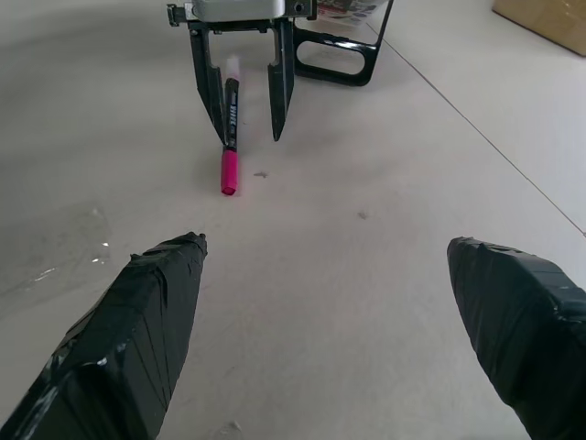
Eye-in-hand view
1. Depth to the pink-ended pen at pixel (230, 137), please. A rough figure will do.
about 25 centimeters
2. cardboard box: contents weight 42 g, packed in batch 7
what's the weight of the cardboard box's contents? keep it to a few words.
42 g
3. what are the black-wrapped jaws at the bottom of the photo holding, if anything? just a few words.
nothing, they're open and empty
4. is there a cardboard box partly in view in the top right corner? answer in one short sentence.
yes, part of a brown cardboard box shows there.
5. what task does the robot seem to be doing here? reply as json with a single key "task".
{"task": "picking up or placing a marker"}
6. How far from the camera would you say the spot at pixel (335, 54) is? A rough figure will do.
about 33 centimeters
